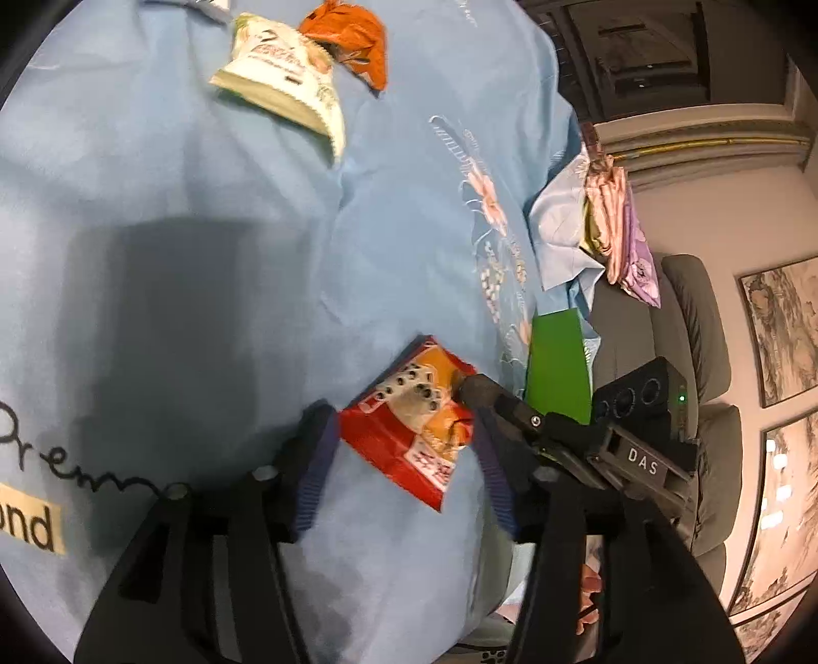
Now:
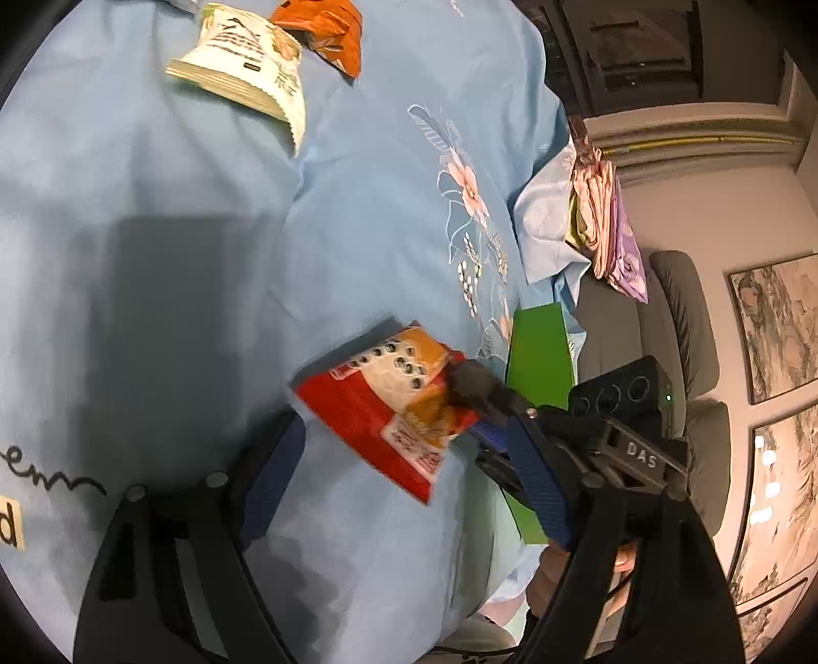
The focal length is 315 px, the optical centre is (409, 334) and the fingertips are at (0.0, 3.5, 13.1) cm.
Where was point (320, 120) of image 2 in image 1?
[353, 133]
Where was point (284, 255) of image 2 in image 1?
[331, 263]
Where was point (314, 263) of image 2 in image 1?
[358, 272]
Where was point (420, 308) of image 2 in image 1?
[449, 315]
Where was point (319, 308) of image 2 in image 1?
[364, 315]
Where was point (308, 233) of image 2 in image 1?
[351, 243]
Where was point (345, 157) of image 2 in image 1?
[379, 169]
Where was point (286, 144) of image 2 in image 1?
[324, 157]
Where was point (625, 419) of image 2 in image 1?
[630, 423]
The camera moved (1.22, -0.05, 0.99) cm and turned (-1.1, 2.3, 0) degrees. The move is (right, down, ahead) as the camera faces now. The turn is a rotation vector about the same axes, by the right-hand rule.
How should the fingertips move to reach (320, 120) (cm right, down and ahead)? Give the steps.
Match in image 1: (353, 133)
Lens distortion: too large to triangulate
Depth by eye ≈ 15.1 cm
Right of the camera ≈ -5.3 cm
Down from the camera ≈ -12.8 cm
Offset = (right, down, depth) - fingertips = (-5.3, -12.8, 15.1) - (0.0, 3.5, 13.1) = (-5.3, -16.3, 2.0) cm
Between the fingers? no
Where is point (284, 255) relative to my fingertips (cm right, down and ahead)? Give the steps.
Match in image 1: (331, 263)
Lens distortion: too large to triangulate
Depth by eye ≈ 11.9 cm
Right of the camera ≈ -5.1 cm
Down from the camera ≈ -3.2 cm
Offset = (right, down, depth) - fingertips = (-5.1, -3.2, 11.9) - (0.0, 3.5, 13.1) = (-5.1, -6.7, -1.2) cm
Between the fingers? no
